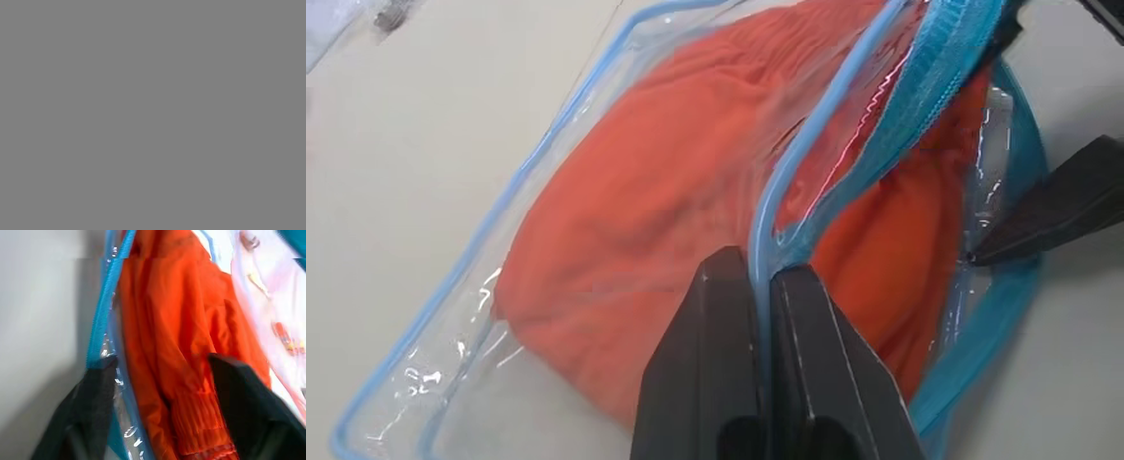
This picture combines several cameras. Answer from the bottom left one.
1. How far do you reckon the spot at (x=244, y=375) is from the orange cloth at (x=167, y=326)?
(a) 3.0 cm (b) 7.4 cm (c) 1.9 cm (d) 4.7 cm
(d) 4.7 cm
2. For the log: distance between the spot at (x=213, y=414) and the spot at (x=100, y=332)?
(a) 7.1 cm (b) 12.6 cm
(a) 7.1 cm
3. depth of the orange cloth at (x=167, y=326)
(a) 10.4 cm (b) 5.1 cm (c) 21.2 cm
(a) 10.4 cm
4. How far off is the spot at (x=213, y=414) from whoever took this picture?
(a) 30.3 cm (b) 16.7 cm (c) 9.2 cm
(c) 9.2 cm
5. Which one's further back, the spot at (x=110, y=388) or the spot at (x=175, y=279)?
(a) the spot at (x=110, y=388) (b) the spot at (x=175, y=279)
(b) the spot at (x=175, y=279)
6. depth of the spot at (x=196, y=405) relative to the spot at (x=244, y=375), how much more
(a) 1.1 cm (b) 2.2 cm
(b) 2.2 cm
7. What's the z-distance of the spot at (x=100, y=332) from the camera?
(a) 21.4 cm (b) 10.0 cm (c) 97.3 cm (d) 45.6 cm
(b) 10.0 cm
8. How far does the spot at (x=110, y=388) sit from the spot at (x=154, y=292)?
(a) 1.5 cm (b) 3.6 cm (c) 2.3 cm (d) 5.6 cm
(d) 5.6 cm
